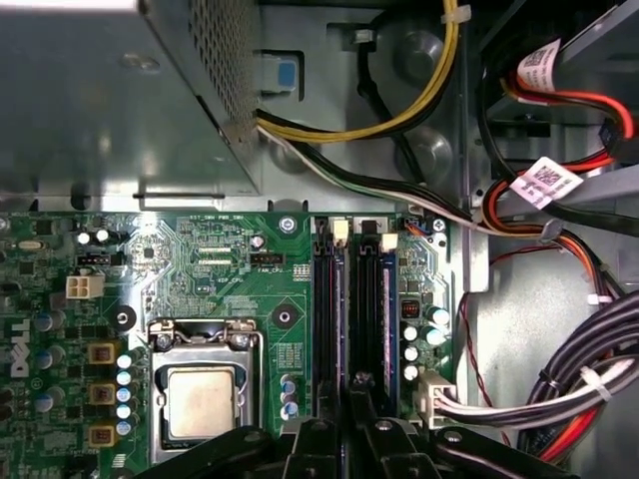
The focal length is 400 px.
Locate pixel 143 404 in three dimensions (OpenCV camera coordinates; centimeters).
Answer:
(-7.9, 7.3, 17.8)

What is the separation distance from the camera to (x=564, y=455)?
0.139 metres

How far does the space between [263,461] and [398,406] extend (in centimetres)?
9.8

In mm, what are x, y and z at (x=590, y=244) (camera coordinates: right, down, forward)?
(118, 0, 169)

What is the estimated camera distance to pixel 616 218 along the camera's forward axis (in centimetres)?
12.8

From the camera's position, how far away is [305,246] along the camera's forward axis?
0.616 ft

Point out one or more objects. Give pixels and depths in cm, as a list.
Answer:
- silver CPU socket (201, 395): 17.8 cm
- green motherboard (229, 260): 18.6 cm

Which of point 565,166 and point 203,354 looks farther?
point 203,354

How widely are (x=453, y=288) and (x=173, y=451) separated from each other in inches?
6.02

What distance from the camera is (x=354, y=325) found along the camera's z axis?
178mm

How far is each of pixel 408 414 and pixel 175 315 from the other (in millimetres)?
117

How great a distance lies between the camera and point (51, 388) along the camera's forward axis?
7.04 inches

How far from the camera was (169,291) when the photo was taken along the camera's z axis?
184mm

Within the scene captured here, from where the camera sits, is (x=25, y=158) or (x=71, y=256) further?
(x=71, y=256)

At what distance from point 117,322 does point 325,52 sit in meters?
0.167

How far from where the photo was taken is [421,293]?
18.9 cm

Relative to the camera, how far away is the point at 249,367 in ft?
0.593

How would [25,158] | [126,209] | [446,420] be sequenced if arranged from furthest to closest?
[126,209], [446,420], [25,158]
